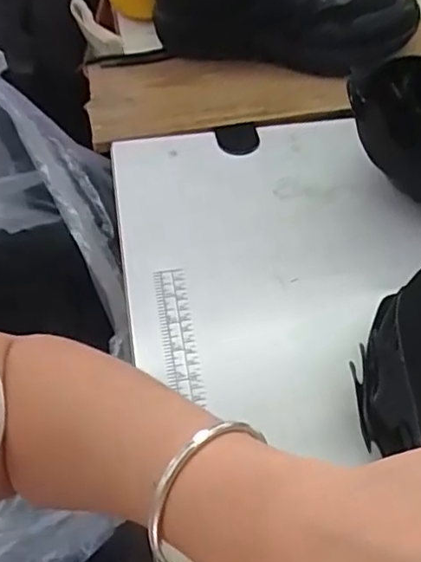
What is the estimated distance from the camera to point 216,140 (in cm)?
60.6

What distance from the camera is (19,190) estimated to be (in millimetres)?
722

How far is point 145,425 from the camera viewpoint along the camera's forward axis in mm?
278

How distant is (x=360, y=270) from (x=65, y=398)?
28.1 cm

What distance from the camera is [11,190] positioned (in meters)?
0.717

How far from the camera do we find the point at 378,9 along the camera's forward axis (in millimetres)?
629

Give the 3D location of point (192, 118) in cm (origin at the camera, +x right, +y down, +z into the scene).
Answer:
(-1.5, -15.7, 62.9)

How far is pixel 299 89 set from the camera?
2.082ft

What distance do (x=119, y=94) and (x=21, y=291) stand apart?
0.792 feet

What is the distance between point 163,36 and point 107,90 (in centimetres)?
9.9

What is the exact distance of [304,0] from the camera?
0.622 meters

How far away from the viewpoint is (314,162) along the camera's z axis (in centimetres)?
57.6

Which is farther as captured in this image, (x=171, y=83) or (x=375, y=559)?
(x=171, y=83)

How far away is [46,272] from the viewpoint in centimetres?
57.0

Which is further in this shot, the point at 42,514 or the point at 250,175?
the point at 250,175

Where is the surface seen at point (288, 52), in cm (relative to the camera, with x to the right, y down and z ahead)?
(8.3, -23.8, 67.0)

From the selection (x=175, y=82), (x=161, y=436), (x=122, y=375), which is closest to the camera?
(x=161, y=436)

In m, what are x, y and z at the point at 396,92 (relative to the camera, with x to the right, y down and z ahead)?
(0.140, -0.140, 0.466)

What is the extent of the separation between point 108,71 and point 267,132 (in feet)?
0.677

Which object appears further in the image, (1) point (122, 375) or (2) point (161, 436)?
(1) point (122, 375)

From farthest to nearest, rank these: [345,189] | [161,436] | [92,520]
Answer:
[345,189], [92,520], [161,436]

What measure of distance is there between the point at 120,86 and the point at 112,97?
0.049 ft
